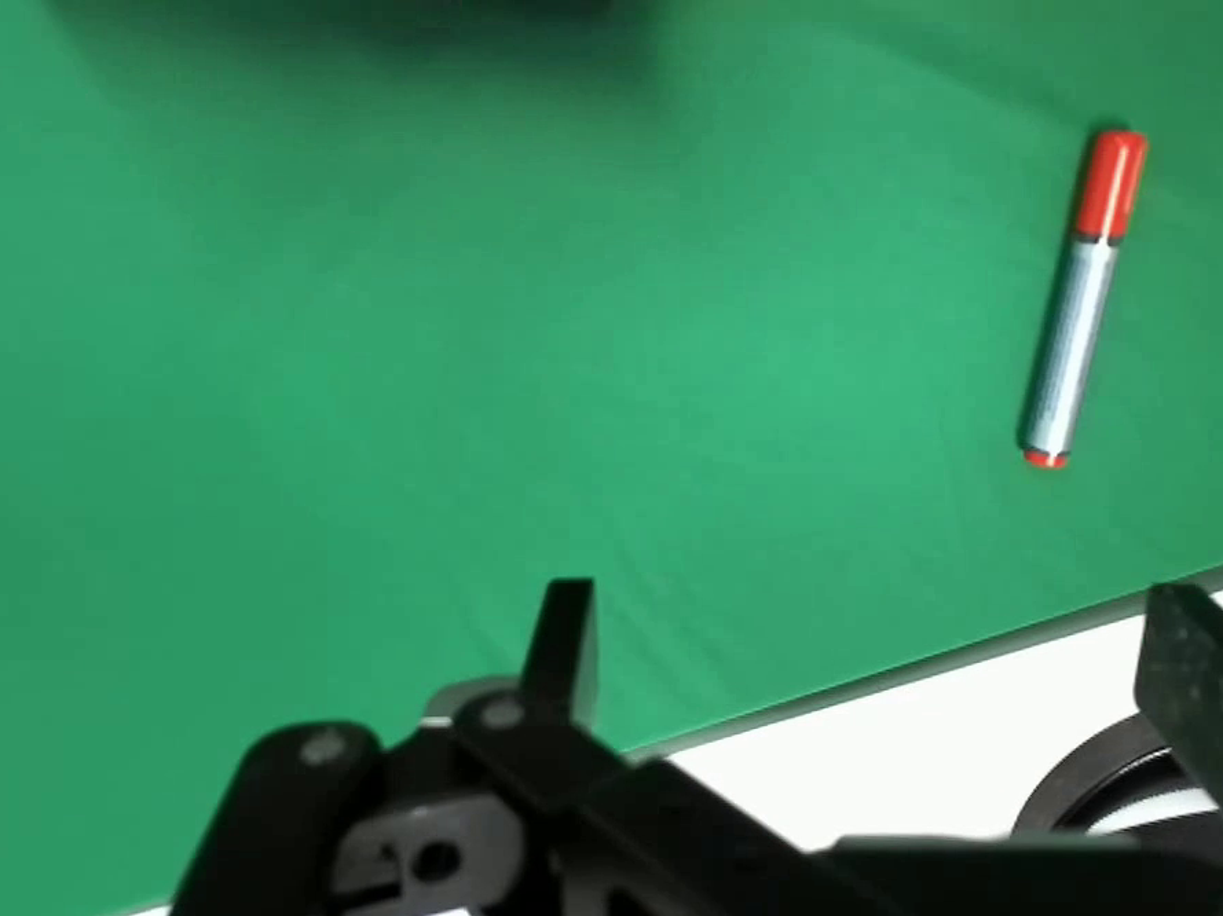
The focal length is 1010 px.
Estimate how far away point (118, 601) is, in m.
0.435
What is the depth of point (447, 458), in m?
0.414
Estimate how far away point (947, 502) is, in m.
0.436
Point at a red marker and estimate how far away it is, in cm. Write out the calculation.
Position in the image: (1079, 317)
Endpoints: (1039, 467), (1122, 128)
Size in the image = sqrt((1122 - 1039)**2 + (467 - 128)**2) = 349 px
Real size ~ 13.2 cm
Depth = focal length * real size / size in the image = 1010 * 13.2 / 349 = 38.2 cm
